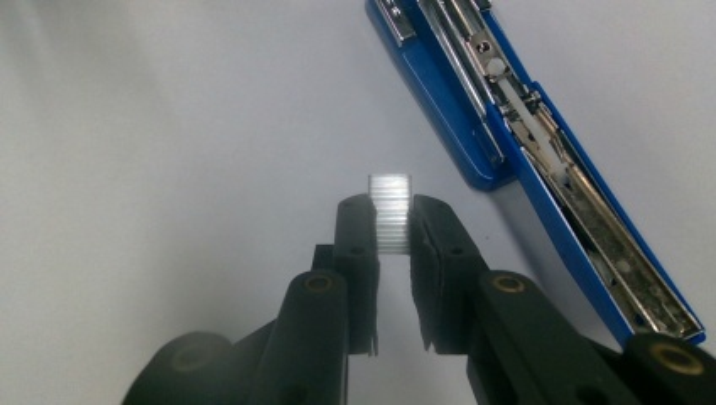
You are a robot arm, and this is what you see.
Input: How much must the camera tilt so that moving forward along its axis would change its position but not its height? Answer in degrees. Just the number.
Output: 75
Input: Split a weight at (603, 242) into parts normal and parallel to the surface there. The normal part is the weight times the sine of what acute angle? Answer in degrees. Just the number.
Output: 76
